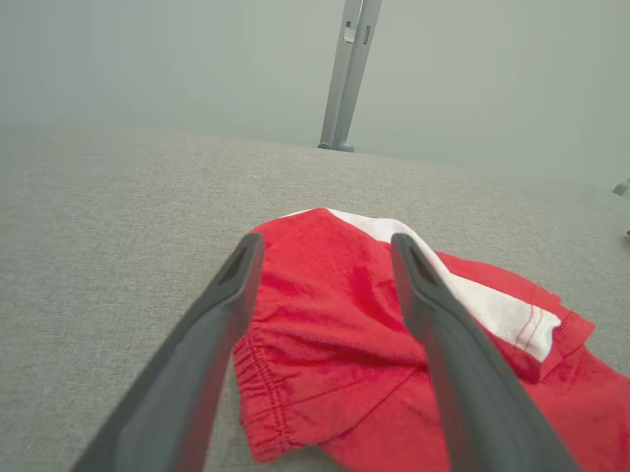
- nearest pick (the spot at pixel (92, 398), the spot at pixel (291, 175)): The spot at pixel (92, 398).
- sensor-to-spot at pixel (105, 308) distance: 8.3 inches.
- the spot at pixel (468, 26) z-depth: 25.8 inches.
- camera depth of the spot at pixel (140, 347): 7.7 inches.
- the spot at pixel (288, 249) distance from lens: 8.9 inches.
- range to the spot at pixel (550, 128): 32.9 inches.
